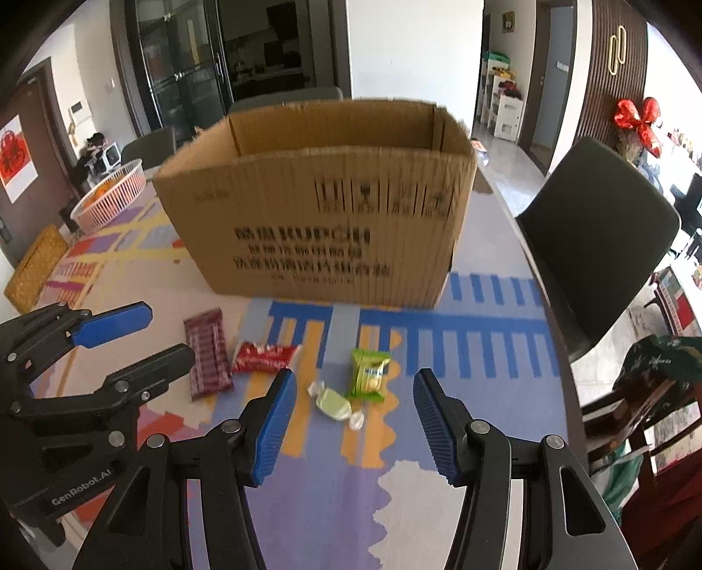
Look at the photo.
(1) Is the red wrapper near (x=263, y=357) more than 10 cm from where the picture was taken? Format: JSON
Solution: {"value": true}
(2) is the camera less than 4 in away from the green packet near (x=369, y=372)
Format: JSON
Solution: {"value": false}
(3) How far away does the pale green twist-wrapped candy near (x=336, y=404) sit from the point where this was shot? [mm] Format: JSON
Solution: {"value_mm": 189}
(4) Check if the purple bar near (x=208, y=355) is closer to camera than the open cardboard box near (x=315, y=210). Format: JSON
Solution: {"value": false}
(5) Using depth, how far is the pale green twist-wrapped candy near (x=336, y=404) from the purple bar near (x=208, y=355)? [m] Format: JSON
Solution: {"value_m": 0.127}
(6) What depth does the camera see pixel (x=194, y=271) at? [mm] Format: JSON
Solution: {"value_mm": 298}
